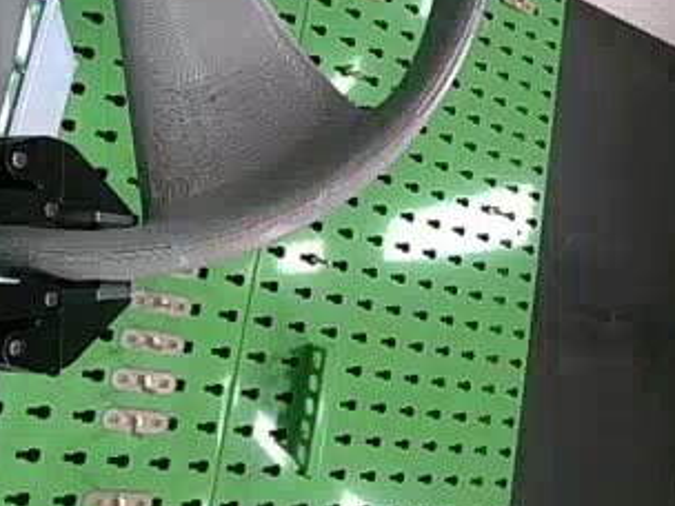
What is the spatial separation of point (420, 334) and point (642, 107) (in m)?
0.782

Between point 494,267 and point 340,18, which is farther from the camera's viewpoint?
point 494,267

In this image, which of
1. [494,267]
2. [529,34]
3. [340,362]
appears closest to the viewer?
[340,362]

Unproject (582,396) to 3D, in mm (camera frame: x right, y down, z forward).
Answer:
(491, 288, 968)

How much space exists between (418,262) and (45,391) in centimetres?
54.3

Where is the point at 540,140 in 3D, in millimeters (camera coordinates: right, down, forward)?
(371, -205, 886)

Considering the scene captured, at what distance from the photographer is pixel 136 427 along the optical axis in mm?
590

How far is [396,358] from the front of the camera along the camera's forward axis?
29.10 inches

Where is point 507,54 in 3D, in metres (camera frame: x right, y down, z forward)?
(0.307, -0.360, 0.874)

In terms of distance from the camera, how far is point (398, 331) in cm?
74.4

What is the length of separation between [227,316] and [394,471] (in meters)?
0.345

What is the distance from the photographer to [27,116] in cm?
46.0

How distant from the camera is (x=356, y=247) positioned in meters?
0.728

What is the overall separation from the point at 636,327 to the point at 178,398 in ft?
3.105

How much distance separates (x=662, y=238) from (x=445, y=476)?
753 millimetres

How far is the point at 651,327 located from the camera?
105.8 cm

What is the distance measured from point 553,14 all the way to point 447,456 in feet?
2.725

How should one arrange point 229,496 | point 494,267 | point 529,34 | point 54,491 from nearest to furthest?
point 54,491, point 229,496, point 494,267, point 529,34

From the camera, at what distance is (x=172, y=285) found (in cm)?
62.4

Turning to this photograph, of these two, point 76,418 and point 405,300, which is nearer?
point 76,418

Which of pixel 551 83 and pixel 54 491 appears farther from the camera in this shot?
pixel 551 83

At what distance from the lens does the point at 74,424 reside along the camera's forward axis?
566 millimetres

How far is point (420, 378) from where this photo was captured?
751 mm
